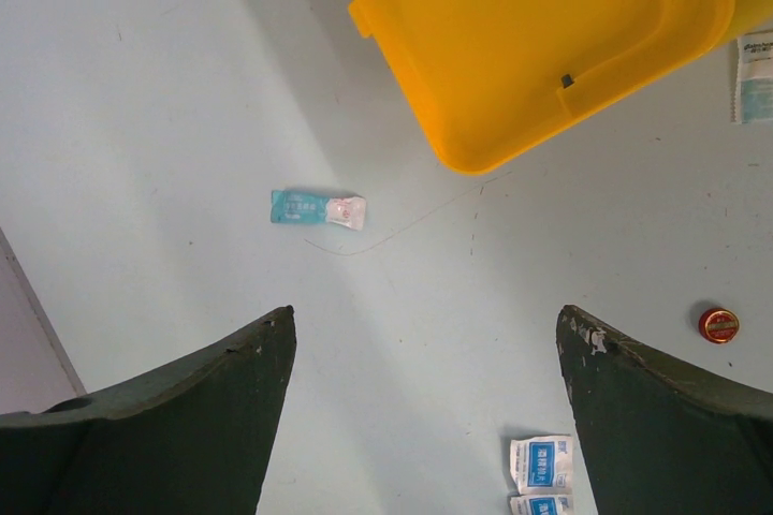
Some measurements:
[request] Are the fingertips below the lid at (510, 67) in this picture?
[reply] yes
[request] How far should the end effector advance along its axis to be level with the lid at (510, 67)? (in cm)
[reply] about 17 centimeters
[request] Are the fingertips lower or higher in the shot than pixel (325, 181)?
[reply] lower
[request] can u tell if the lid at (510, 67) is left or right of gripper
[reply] right
